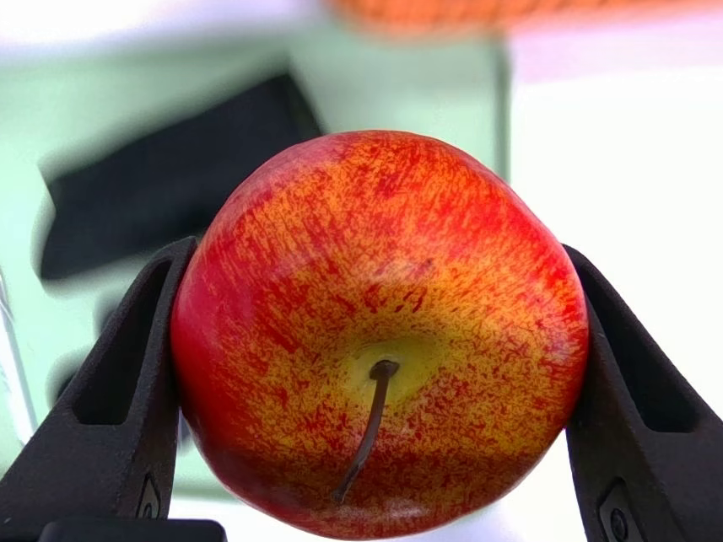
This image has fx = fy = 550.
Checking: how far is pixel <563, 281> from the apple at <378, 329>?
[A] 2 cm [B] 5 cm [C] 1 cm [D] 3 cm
[D] 3 cm
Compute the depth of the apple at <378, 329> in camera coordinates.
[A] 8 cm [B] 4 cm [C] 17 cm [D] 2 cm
[A] 8 cm
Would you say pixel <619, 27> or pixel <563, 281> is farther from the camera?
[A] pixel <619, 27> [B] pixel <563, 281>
[A] pixel <619, 27>
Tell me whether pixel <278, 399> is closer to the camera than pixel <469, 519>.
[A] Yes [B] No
[A] Yes
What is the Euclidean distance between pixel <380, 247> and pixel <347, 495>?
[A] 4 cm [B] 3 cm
[A] 4 cm
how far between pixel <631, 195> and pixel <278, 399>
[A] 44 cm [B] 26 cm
[B] 26 cm
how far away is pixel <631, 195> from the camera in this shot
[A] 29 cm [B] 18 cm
[A] 29 cm
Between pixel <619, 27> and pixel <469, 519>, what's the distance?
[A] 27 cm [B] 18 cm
[A] 27 cm
